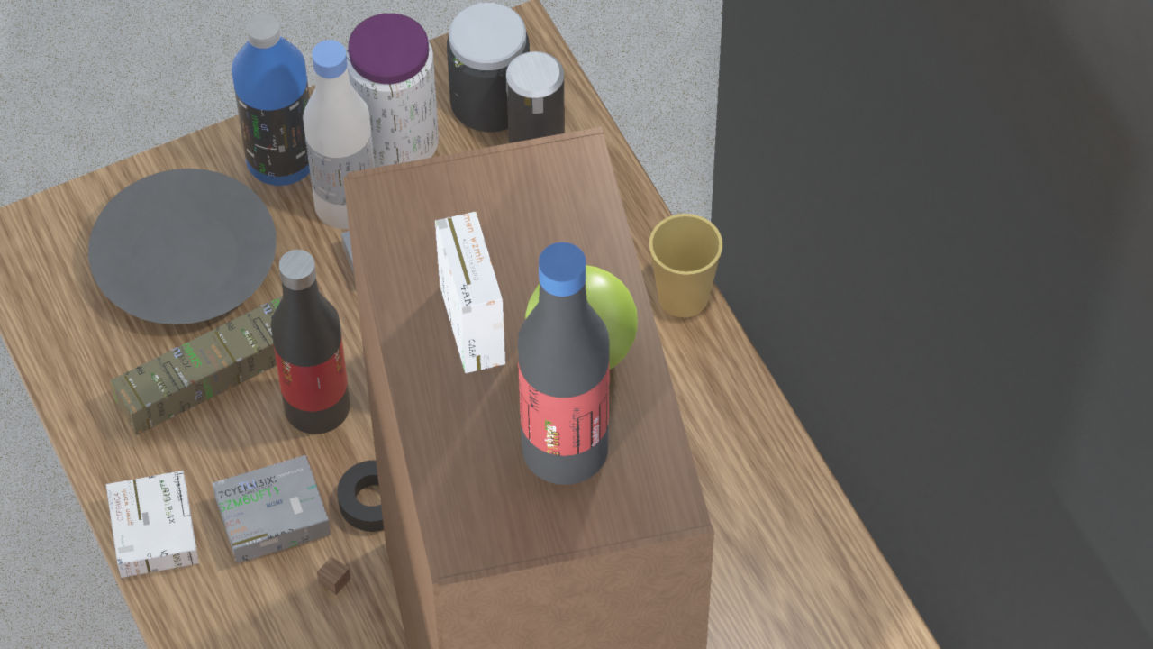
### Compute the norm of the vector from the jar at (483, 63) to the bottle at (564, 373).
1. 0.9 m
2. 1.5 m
1. 0.9 m

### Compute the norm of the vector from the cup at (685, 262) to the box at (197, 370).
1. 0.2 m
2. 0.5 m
2. 0.5 m

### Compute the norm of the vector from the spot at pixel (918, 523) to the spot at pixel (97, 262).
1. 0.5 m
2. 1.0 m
2. 1.0 m

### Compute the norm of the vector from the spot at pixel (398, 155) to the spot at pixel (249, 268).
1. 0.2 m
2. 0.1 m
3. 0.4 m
1. 0.2 m

